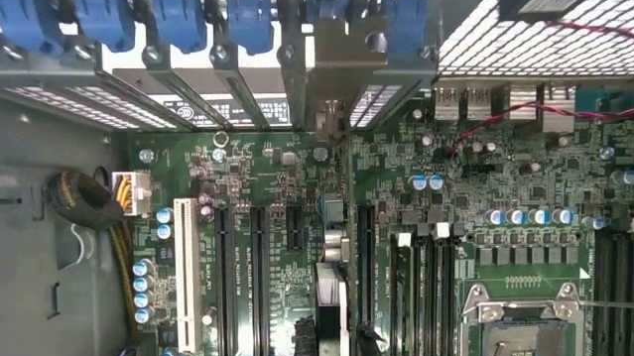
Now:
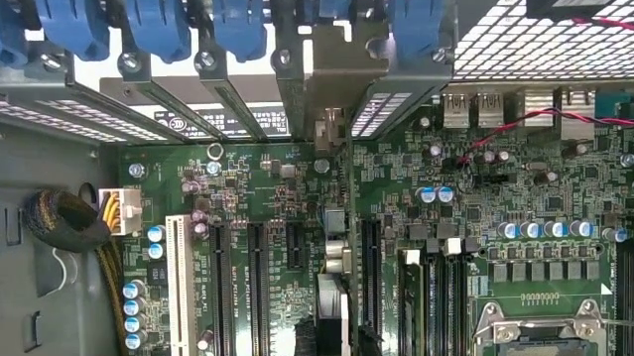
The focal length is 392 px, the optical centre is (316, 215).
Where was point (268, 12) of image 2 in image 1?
[275, 12]
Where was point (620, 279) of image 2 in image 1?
[598, 264]
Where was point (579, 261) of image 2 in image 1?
[560, 247]
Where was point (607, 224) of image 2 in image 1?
[587, 213]
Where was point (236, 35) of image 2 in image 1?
[247, 32]
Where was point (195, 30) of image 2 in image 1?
[211, 25]
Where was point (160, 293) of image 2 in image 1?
[167, 271]
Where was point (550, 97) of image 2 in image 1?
[533, 92]
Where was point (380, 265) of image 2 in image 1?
[374, 248]
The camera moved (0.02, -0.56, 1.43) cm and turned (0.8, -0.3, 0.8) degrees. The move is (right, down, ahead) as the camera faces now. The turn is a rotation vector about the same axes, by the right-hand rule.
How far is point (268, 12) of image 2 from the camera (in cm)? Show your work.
Same point in image 1: (275, 12)
Lens distortion: small
With the camera's turn undone = (275, 12) rotated by (-0.8, 0.3, -0.8) degrees = (275, 20)
Parallax in y = 20 - 12 = 8 px, too small to triangulate
Estimated depth ~ 9.7 cm
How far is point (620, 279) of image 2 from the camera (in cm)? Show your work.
Same point in image 1: (598, 264)
Lens distortion: small
With the camera's turn undone = (598, 264) rotated by (-0.8, 0.3, -0.8) degrees = (602, 266)
Parallax in x = 602 - 620 = -18 px
Pixels from centre = 602 - 316 = 286 px
Depth = (focal length * move right - pixels from centre * move ahead) / parallax = (392 * 0.02 - 286 * 1.43) / (-18) = (7.84 - 408.98) / (-18) = -401.14 / (-18) = 22.3 cm
